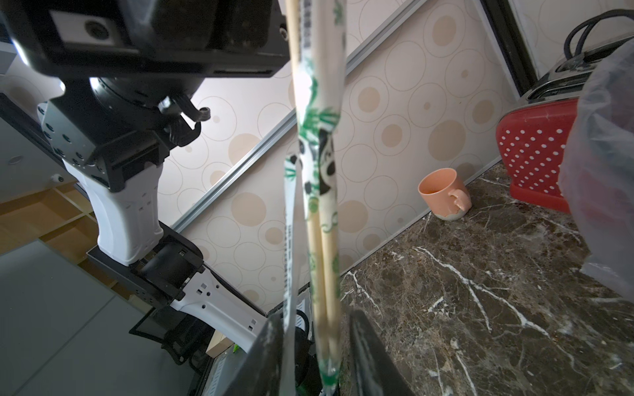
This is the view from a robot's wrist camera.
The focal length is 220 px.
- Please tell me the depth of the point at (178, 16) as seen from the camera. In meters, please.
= 0.068
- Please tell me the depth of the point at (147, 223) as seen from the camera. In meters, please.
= 0.273
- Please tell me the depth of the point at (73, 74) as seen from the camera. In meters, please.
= 0.076
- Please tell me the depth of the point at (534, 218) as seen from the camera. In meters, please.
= 0.411
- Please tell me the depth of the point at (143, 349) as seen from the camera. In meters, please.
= 2.102
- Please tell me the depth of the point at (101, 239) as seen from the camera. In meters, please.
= 0.282
